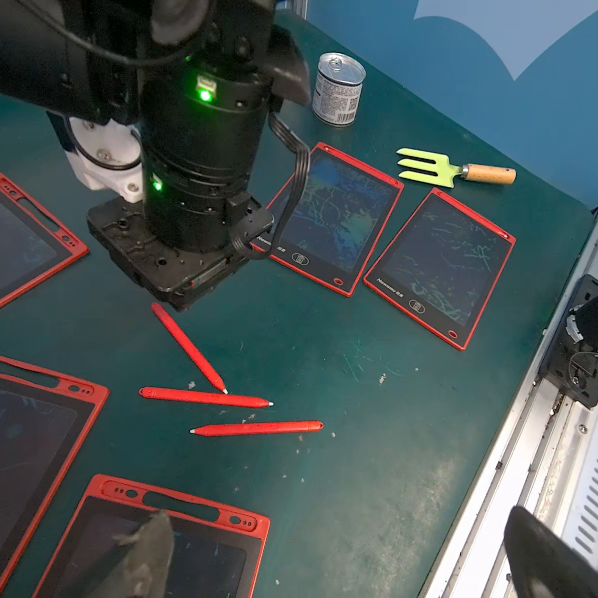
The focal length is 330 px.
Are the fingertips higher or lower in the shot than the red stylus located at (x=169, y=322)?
In the shot, the fingertips appear lower than the red stylus located at (x=169, y=322).
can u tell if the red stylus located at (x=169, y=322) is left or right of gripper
Left.
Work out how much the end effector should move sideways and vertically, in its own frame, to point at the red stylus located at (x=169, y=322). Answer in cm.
The gripper should go 16.3 centimeters left and 5.7 centimeters down.
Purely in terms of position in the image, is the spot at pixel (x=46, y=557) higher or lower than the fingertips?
The spot at pixel (x=46, y=557) is lower in the image.
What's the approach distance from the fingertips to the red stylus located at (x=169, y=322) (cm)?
Still 23.0 centimeters.
